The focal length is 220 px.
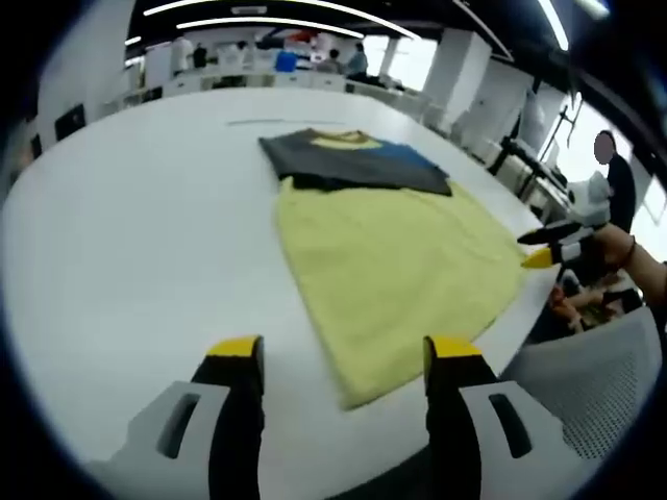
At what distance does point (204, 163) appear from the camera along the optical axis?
0.26 m

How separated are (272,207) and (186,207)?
3.99 inches

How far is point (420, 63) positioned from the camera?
347.2 cm

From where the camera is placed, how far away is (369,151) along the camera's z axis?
0.38 meters

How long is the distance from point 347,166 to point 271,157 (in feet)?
0.37

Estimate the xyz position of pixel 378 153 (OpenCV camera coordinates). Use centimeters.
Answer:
(6.8, -17.2, 38.3)

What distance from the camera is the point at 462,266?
22.4cm

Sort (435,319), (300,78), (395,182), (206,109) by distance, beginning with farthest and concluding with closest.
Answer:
1. (300,78)
2. (206,109)
3. (395,182)
4. (435,319)

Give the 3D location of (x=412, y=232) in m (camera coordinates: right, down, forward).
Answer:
(0.079, -0.015, 0.243)

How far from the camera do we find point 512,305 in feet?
0.65

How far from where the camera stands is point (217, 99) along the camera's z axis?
545 millimetres

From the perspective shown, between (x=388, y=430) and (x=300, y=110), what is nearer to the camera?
(x=388, y=430)

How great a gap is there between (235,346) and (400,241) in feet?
0.61

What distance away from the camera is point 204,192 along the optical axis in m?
0.22

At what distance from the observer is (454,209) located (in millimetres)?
314

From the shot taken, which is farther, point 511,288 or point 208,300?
point 511,288

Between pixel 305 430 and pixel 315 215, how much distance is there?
0.19 metres

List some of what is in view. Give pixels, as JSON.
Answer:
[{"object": "grey chair", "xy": [594, 366]}, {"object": "white table", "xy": [126, 229]}, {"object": "person", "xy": [620, 176]}]
